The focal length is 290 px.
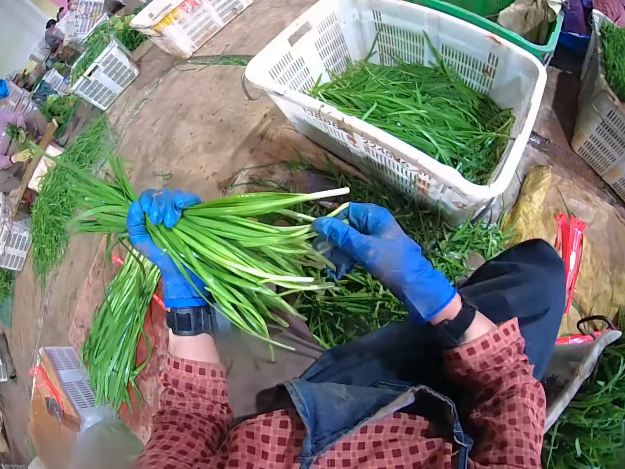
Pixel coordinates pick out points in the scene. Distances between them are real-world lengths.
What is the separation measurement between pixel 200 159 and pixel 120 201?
2.744 ft

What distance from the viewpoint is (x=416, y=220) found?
69.9cm

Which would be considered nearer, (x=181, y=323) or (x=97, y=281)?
(x=181, y=323)

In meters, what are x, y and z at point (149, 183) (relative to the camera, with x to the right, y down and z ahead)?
(-0.694, -0.220, 1.082)

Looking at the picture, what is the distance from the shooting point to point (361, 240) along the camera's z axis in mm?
271

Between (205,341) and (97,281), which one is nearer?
(205,341)

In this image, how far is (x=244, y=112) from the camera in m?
1.073

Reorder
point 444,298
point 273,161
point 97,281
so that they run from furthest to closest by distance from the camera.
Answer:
point 273,161 > point 97,281 > point 444,298

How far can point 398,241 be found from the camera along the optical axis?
0.267 meters

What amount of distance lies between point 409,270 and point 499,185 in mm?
300

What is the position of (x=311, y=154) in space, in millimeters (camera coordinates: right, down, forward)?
(-1, -251, 887)

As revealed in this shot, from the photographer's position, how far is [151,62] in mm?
1453

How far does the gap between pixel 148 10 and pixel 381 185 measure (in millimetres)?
1788

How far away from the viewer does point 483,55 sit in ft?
1.840

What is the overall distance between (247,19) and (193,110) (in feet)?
2.333

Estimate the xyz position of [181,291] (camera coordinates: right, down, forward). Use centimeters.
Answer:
(-15.5, 6.9, 31.2)

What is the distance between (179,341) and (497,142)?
797mm

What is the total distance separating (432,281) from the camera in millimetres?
270

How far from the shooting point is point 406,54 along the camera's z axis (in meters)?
0.769

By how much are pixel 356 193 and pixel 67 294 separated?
1594mm

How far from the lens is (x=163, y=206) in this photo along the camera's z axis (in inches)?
11.51

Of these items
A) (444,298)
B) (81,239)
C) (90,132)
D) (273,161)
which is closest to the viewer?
(444,298)

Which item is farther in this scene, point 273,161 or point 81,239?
point 81,239
